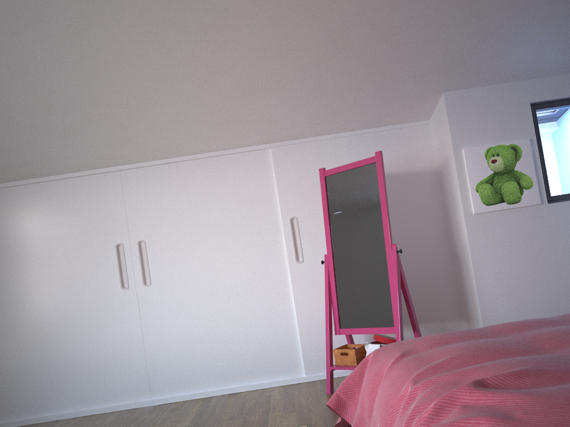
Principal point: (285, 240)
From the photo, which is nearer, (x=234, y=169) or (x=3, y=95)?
(x=3, y=95)

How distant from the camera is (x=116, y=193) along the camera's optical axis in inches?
143

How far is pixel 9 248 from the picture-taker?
362 cm

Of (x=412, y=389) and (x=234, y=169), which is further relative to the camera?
(x=234, y=169)

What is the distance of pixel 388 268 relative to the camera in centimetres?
304

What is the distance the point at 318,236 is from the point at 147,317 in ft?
4.53

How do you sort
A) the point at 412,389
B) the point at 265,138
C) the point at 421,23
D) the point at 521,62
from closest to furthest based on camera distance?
the point at 412,389
the point at 421,23
the point at 521,62
the point at 265,138

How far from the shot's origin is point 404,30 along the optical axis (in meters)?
2.62

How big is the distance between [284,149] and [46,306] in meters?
2.09

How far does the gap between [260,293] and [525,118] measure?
218 cm

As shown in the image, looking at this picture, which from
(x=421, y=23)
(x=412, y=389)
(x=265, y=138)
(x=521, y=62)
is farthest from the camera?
(x=265, y=138)

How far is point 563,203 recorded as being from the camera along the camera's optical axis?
10.7 ft

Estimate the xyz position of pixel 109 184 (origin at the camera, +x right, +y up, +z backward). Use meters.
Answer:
(-1.30, 0.42, -3.65)

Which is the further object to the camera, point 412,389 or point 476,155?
point 476,155

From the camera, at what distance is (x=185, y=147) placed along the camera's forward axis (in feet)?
11.5

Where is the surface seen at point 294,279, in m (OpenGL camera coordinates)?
(0.07, -0.28, -3.60)

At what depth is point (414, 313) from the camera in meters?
3.07

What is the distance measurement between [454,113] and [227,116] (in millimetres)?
1502

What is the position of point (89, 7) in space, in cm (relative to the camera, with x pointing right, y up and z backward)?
(-86, 102, -215)

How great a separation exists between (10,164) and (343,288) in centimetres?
241

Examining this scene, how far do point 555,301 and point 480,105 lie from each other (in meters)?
1.38

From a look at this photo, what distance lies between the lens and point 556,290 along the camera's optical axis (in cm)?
323

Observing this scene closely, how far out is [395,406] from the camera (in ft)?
5.47
